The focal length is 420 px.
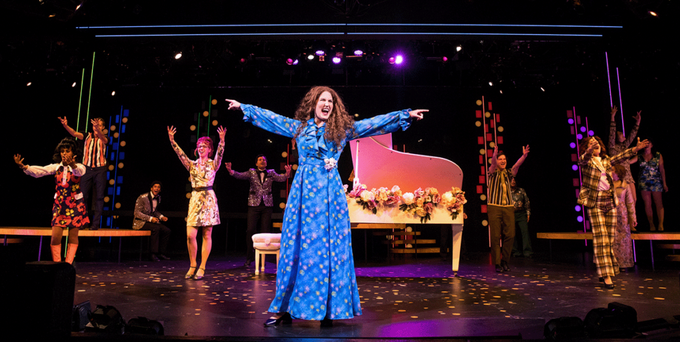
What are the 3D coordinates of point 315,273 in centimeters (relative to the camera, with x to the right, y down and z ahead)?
(-16, 68, 275)

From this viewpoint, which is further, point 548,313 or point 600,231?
point 600,231

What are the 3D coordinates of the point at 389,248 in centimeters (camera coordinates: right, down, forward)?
(99, 155, 840)

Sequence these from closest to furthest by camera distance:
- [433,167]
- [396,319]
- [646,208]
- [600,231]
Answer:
[396,319] → [600,231] → [433,167] → [646,208]

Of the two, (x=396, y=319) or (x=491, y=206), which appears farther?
(x=491, y=206)

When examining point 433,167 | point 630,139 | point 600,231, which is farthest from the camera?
point 630,139

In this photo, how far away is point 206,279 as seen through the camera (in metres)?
5.28

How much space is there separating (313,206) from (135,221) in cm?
636

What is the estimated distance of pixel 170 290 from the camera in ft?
14.3

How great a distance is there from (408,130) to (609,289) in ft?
20.7

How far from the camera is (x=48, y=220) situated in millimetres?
9211

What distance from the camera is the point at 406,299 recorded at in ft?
13.0

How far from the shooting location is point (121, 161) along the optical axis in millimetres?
10203

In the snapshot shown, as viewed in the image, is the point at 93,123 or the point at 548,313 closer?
the point at 548,313

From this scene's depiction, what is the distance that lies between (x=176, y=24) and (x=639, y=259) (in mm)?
9387

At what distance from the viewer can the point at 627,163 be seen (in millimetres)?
7676

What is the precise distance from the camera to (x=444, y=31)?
254 inches

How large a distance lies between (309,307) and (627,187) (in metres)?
6.69

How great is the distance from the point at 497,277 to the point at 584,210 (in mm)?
5434

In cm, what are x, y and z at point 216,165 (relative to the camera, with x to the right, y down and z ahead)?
(-156, -7, 530)

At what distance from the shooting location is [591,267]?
672cm

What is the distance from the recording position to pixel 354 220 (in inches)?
215

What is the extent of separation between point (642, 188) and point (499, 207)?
13.6 feet
